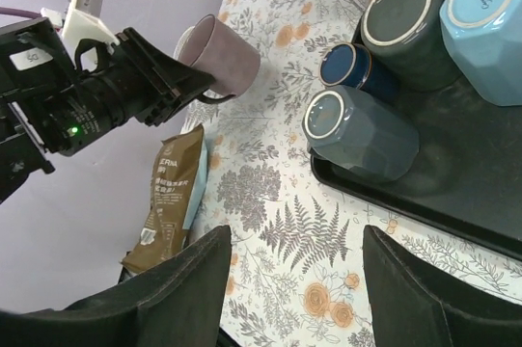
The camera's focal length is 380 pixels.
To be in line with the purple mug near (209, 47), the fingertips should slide 115 millimetres left.
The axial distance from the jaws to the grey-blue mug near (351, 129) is 175 millimetres.
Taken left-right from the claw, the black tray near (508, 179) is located 187 millimetres right.
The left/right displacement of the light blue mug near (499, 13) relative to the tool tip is 139 millimetres right.
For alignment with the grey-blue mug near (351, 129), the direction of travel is right.
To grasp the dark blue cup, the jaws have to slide right.
